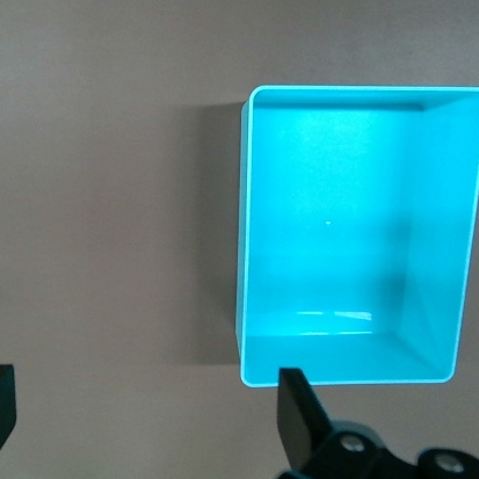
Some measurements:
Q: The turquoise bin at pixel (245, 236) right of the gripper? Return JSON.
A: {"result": true}
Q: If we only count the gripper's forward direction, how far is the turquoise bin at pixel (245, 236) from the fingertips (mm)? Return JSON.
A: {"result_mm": 304}
